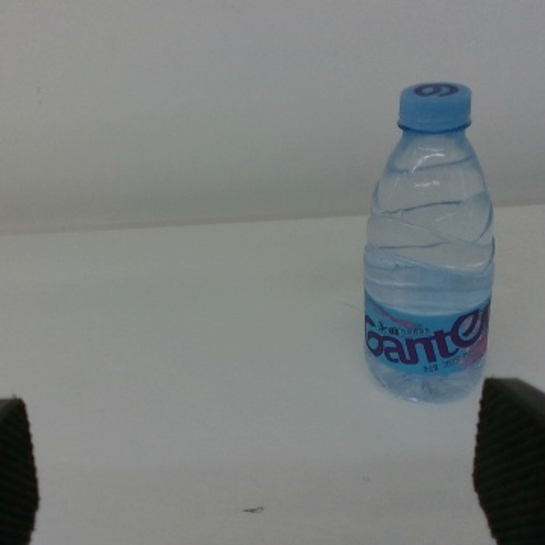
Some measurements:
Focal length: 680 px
Q1. If a wipe transition reveals the image starting from the right edge, is the gripper revealed before or after the blue cap located at x=435, y=103?
A1. after

Q2. Moving the bottle located at x=429, y=256 the greatest distance sideways to touch a side border, which border, left or right, would it touch?
A2. left

Q3. Which side of the gripper, from the camera's view, would a correct description put the bottle located at x=429, y=256 on, left or right?
A3. right

